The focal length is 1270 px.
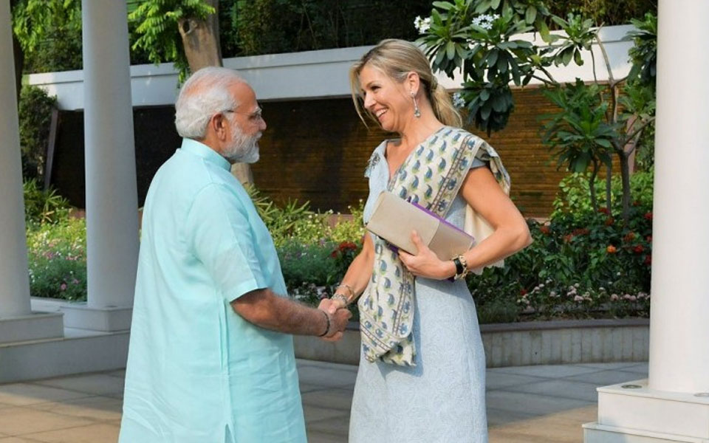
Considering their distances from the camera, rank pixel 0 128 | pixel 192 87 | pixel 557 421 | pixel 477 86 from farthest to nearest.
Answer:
pixel 477 86 → pixel 0 128 → pixel 557 421 → pixel 192 87

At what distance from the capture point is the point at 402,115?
12.6ft

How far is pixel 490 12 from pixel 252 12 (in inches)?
433

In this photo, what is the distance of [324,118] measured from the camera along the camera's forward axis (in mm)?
20562

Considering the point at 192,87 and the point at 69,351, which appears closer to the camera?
the point at 192,87

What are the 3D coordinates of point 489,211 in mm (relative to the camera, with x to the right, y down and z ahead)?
(398, -29, 3752)

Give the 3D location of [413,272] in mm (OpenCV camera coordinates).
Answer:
(174, 148, 3723)

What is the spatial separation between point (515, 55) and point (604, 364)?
3.27 m

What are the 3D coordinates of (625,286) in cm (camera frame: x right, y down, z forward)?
(242, 58, 1138)

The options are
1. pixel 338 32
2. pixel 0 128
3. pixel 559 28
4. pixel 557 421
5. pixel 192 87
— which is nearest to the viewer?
pixel 192 87

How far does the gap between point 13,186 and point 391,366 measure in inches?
247

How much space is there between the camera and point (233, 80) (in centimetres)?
349

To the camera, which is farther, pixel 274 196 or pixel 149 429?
pixel 274 196

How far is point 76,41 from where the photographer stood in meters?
26.7

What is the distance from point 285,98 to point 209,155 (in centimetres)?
1765

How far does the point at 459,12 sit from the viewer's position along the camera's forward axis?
37.4 ft

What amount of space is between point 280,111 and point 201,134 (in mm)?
17863

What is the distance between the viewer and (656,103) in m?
5.44

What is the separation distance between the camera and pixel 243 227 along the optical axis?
336 cm

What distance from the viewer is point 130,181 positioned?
10.2 m

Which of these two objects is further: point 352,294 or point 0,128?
point 0,128

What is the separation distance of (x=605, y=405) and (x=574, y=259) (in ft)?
19.9

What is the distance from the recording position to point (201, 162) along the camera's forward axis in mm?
3461
